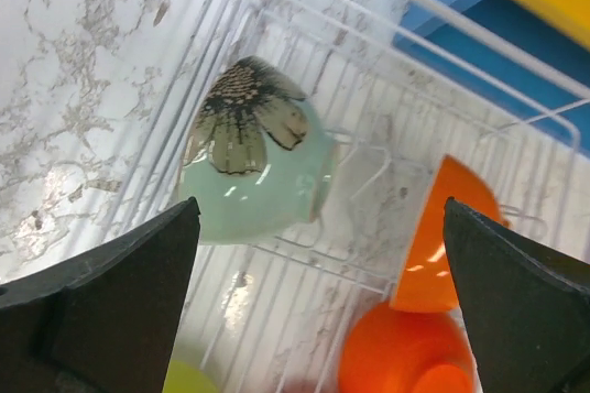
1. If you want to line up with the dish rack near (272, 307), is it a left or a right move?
Easy: left.
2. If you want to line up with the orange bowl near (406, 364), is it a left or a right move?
Easy: right.
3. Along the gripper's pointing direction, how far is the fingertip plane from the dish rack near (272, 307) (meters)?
0.046 m more.
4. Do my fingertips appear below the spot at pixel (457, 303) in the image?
No.
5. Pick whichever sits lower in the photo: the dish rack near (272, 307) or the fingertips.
The dish rack near (272, 307) is lower in the photo.
